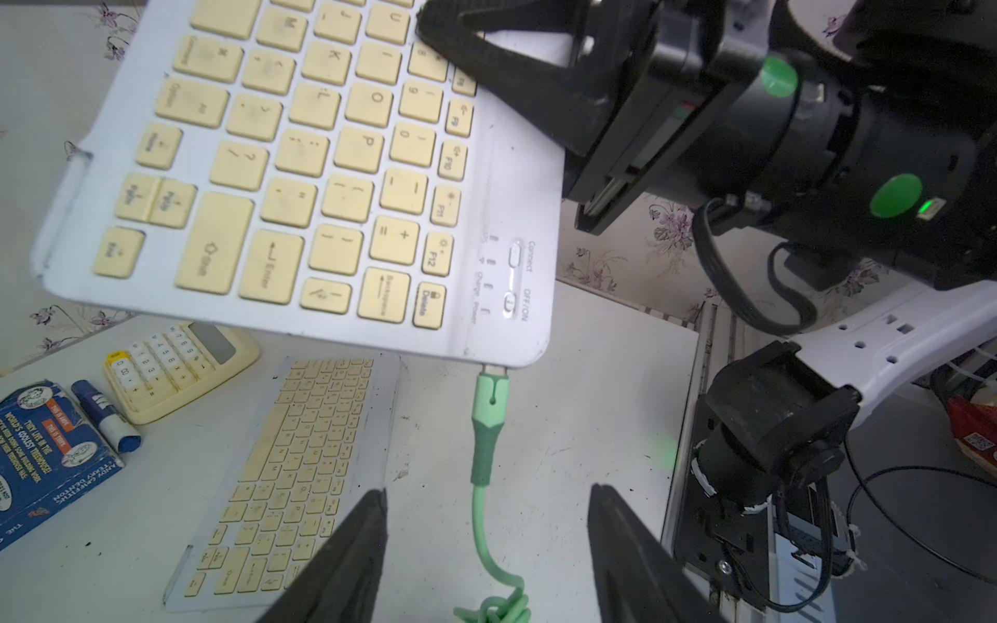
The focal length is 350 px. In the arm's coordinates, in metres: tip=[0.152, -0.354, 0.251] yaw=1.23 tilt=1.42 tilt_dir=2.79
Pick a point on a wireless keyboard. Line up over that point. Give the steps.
Wireless keyboard: at (301, 161)
Going straight down, the gripper lands: below the image
Gap right in the image ≈ -0.064 m
Gap up in the image ≈ 0.067 m
Image right, in the arm's axes = (cos(yaw), sin(yaw)) = (cos(1.23), sin(1.23)) = (0.334, 0.942)
Image up, in the arm's axes = (-sin(yaw), cos(yaw)) = (-0.942, 0.334)
Move = gap right * image right + gap up * image up = -0.064 * (0.334, 0.942) + 0.067 * (-0.942, 0.334) = (-0.084, -0.038) m
Goal = tip + move = (0.152, -0.354) + (-0.084, -0.038) = (0.068, -0.392) m
Distance to move = sqrt((-0.084)^2 + (-0.038)^2) = 0.092 m
Already lined up (within 0.02 m)? 0.092 >= 0.02, so no
